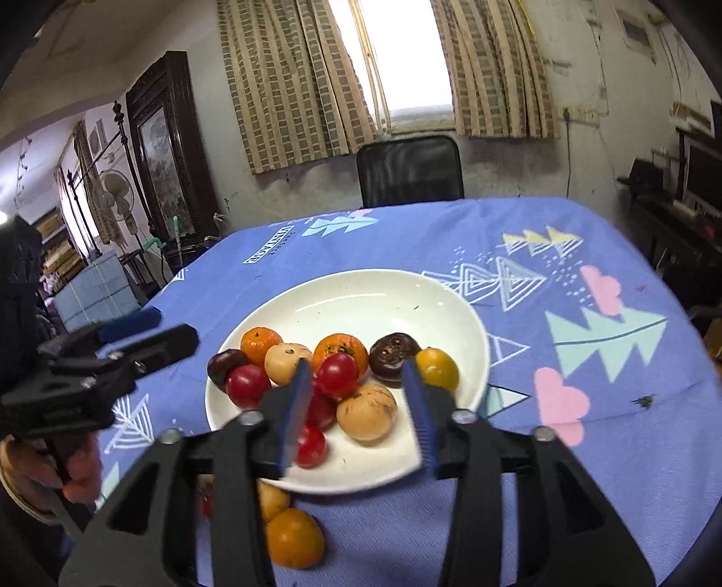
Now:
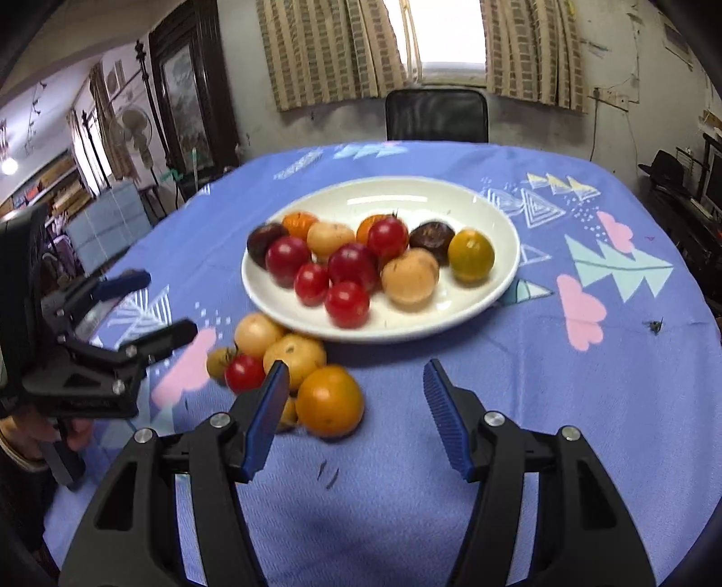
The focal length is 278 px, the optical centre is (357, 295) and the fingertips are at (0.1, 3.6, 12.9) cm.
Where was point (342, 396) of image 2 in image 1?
[304, 540]
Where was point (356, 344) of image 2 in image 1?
[315, 494]
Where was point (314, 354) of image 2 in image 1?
[277, 498]
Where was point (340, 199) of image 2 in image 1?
[305, 300]
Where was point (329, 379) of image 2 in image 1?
[291, 526]
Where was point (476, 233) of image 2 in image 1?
[438, 353]
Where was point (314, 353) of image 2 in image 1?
[277, 497]
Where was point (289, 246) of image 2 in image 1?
[246, 378]
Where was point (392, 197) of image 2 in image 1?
[359, 295]
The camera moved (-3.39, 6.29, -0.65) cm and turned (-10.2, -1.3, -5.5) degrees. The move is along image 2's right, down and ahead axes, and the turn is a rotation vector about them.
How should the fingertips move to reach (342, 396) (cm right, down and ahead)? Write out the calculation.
Match in image 1: (304, 540)
Lens distortion: too large to triangulate
Depth by eye ~ 13.8 cm
Right of the camera ~ -0.8 cm
Down from the camera ~ 5.3 cm
Offset = (right, down, depth) - fingertips = (-0.8, 5.3, 13.8) - (0.1, 3.6, 12.9) = (-0.9, 1.7, 0.9) cm
Between the fingers? maybe
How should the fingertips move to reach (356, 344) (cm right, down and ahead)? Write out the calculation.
Match in image 1: (315, 494)
Lens distortion: too large to triangulate
Depth by eye ~ 19.5 cm
Right of the camera = (x - centre x) * depth / focal length = (356 - 357) * 19.5 / 278 = -0.1 cm
Down from the camera = (y - centre y) * depth / focal length = (344 - 295) * 19.5 / 278 = 3.4 cm
Offset = (right, down, depth) - fingertips = (-0.1, 3.4, 19.5) - (0.1, 3.6, 12.9) = (-0.2, -0.2, 6.6) cm
Between the fingers? no
